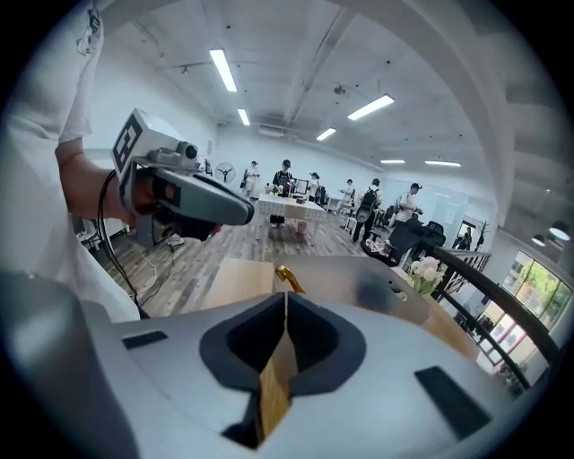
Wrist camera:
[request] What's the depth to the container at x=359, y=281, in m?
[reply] 0.37 m
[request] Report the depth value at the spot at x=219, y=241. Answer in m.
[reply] 2.17 m
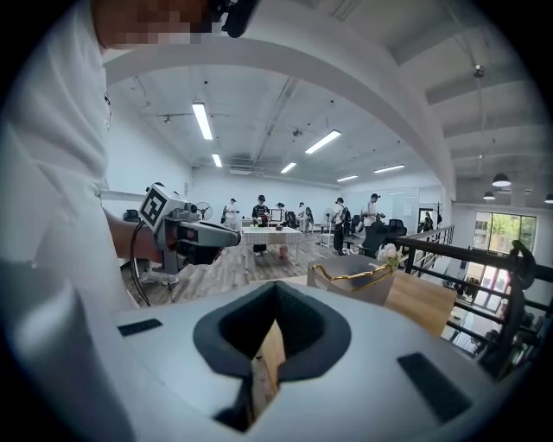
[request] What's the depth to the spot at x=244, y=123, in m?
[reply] 2.90 m
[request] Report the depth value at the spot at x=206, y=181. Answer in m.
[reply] 5.27 m
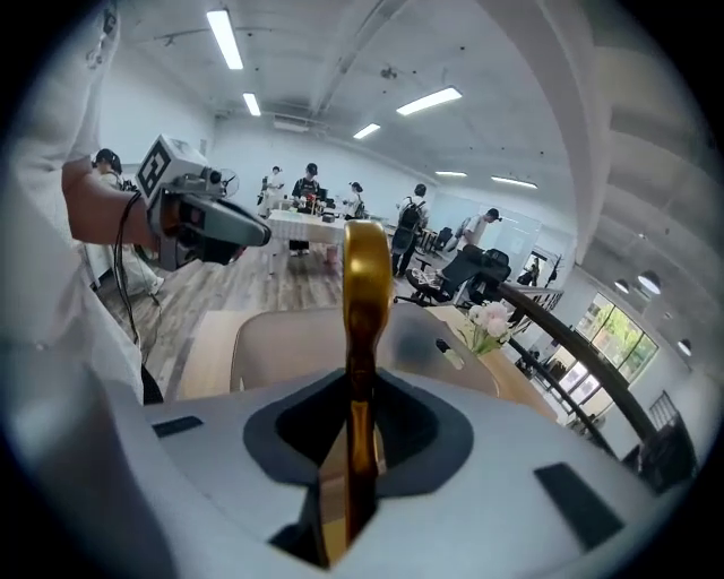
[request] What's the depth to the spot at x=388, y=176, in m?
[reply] 4.82 m
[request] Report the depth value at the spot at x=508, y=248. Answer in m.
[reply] 3.87 m
